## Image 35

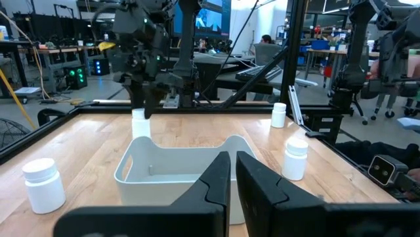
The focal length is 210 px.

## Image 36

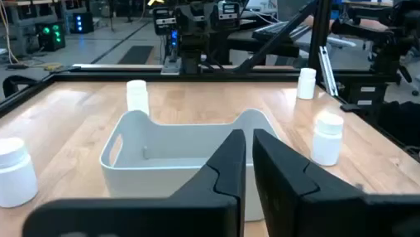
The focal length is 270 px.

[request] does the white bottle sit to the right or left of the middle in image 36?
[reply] Left.
